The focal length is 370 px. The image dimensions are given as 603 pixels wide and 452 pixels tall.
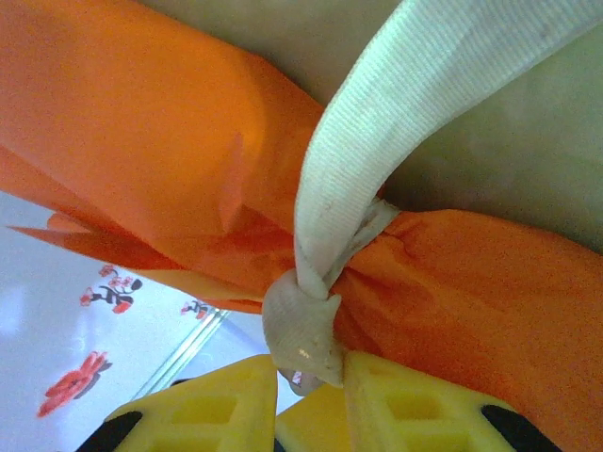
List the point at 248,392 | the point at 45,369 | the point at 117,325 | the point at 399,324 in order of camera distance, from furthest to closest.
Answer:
the point at 117,325 > the point at 45,369 > the point at 399,324 > the point at 248,392

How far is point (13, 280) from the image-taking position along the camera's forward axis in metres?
0.403

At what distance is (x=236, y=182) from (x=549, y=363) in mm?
87

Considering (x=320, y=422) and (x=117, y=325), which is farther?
(x=117, y=325)

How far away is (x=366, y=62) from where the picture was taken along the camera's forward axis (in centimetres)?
7.0

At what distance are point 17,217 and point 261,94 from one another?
39.3 cm

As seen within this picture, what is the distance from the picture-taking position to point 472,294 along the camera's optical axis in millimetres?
89

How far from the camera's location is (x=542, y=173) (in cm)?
8.1

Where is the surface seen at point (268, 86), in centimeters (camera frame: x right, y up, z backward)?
(-1.0, 3.8, -10.0)

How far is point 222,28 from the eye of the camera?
11.2 cm

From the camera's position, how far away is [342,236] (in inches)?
3.51

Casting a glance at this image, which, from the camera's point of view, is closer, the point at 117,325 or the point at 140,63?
the point at 140,63

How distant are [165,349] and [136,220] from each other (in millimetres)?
729

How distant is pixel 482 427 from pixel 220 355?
813mm

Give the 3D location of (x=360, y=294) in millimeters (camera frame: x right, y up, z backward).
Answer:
(15, -18, -100)

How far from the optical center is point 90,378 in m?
0.600

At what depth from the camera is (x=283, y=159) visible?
10.0 centimetres

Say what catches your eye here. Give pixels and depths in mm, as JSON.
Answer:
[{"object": "ribbon", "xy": [377, 132], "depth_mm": 77}]
